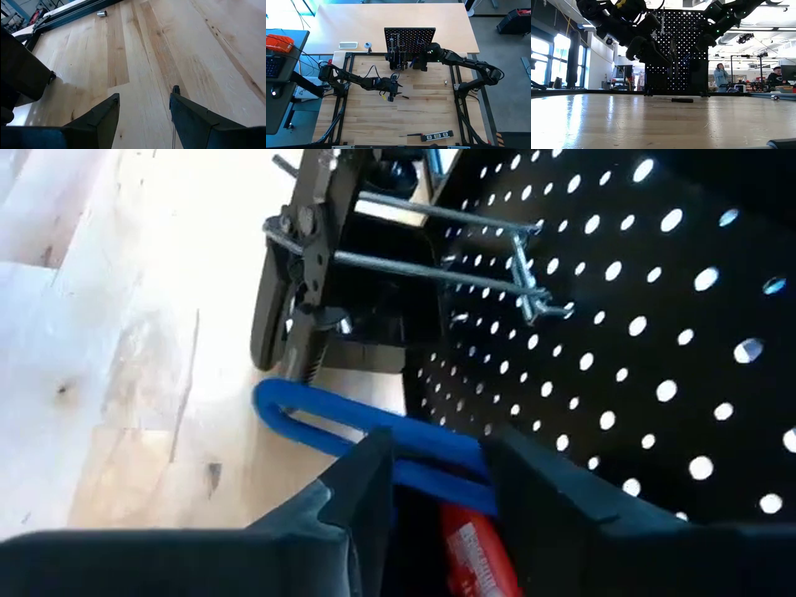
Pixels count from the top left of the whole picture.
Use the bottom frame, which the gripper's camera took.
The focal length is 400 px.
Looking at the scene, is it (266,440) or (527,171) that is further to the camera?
(266,440)

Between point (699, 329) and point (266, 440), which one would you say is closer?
point (699, 329)

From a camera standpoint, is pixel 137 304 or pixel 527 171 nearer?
pixel 527 171

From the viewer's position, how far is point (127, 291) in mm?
287

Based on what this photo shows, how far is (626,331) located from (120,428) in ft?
0.92

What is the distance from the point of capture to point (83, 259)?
0.933 ft

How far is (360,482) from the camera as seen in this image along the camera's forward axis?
0.234 ft

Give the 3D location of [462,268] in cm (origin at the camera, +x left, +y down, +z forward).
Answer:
(-3.6, -6.7, 25.3)

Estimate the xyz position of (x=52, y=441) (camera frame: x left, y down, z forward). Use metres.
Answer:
(0.204, 0.039, 0.230)

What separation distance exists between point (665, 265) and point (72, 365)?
0.32 metres

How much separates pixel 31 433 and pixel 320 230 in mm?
229

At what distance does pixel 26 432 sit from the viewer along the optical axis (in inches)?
8.93

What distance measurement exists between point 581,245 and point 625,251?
0.02 metres

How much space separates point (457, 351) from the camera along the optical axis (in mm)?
258

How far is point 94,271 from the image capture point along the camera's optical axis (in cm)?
28.3

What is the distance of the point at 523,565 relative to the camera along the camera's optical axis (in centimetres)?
8.3

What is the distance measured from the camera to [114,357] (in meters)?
0.26
